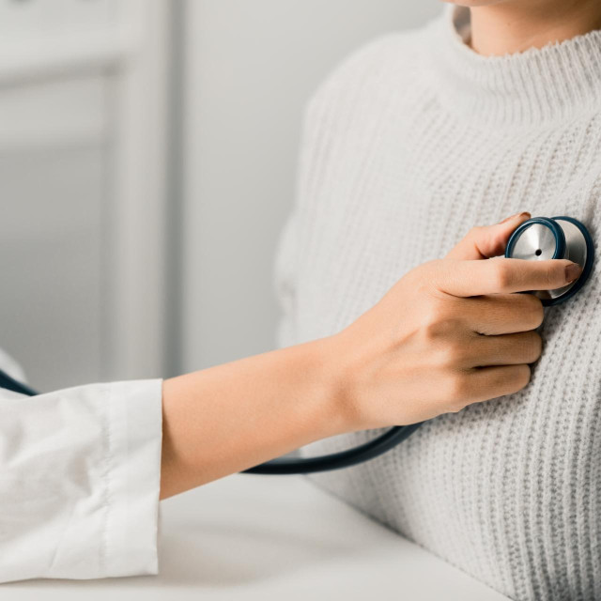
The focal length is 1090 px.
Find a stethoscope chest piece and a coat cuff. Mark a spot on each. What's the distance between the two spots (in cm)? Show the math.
Stethoscope chest piece: at (554, 248), depth ≈ 53.1 cm
Coat cuff: at (133, 477), depth ≈ 57.6 cm
Difference across the image ≈ 24.3 cm
Depth difference = 57.6 - 53.1 = 4.5 cm
Total distance = sqrt(difference across the image^2 + depth difference^2) = sqrt(24.3^2 + 4.5^2) = 24.7 cm
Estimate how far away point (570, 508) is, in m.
0.557
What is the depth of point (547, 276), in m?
0.524
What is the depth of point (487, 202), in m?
0.604
